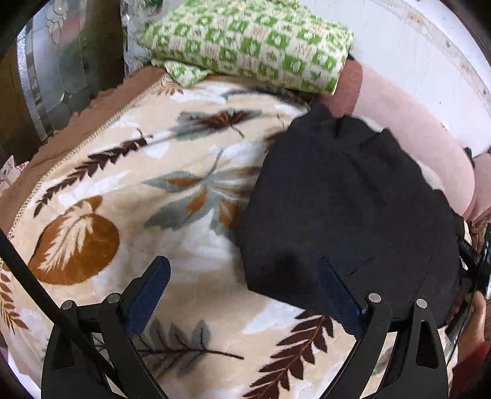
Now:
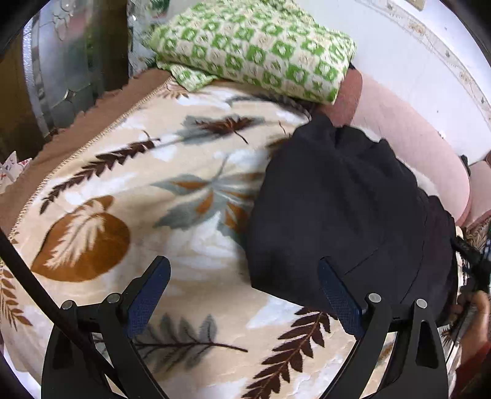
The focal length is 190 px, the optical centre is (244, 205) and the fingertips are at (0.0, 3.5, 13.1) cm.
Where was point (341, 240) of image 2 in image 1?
[344, 238]
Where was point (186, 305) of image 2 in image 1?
[177, 310]
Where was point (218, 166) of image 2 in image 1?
[212, 161]
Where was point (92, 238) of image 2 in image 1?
[81, 240]
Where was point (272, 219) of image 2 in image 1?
[266, 216]
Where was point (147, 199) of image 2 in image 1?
[137, 199]
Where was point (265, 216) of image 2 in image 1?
[262, 213]
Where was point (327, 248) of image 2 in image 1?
[328, 246]
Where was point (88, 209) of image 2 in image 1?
[78, 210]
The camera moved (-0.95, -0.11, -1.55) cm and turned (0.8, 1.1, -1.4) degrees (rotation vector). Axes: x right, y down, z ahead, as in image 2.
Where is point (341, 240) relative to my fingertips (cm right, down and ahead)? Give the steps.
In image 1: (344, 238)
Lens distortion: too large to triangulate
Depth: about 15.7 cm
Right of the camera: about 9.0 cm
Down from the camera: about 3.3 cm
From the fingertips = (right, down, depth) - fingertips = (9.0, 3.3, 15.7) - (0.0, 3.5, 13.1) = (9.0, -0.2, 2.6) cm
Would closing now pinch that exact spot? no
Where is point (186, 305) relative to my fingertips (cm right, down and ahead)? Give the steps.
In image 1: (177, 310)
Lens distortion: too large to triangulate
Depth: about 15.4 cm
Right of the camera: about -5.5 cm
Down from the camera: about 9.4 cm
From the fingertips = (right, down, depth) - fingertips = (-5.5, 9.4, 15.4) - (0.0, 3.5, 13.1) = (-5.5, 5.9, 2.3) cm
Would closing now pinch that exact spot? no
